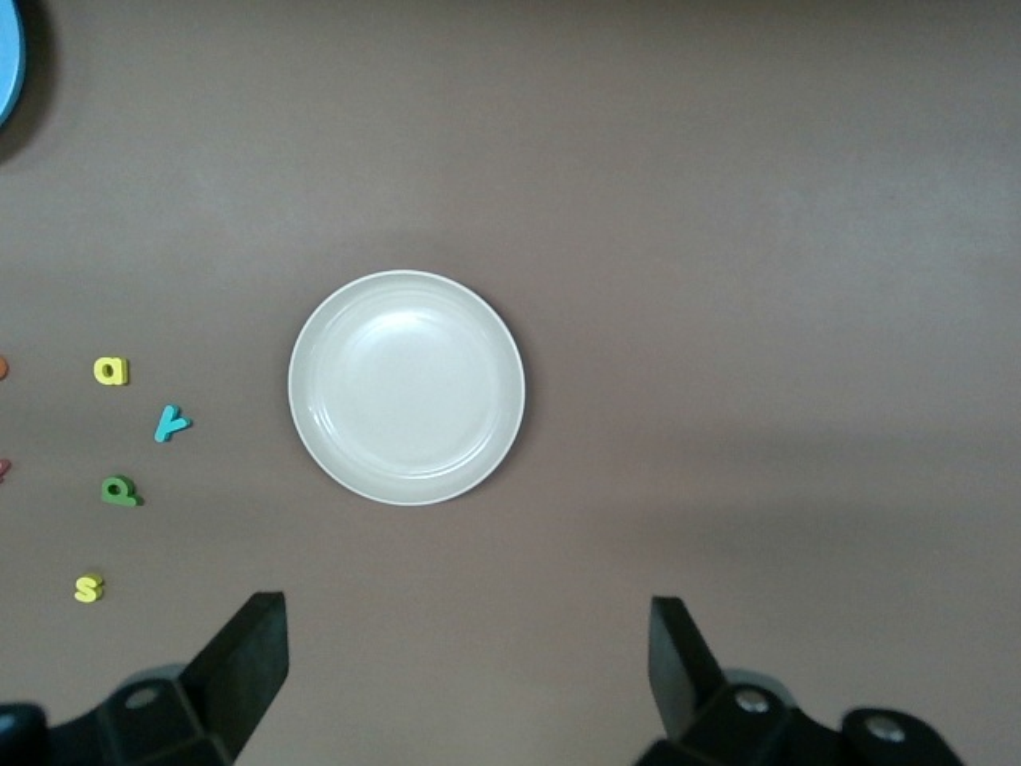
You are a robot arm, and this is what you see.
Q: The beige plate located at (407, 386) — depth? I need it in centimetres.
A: Somewhere near 53.2 centimetres.
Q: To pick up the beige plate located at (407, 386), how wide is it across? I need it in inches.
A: Somewhere near 7.8 inches.
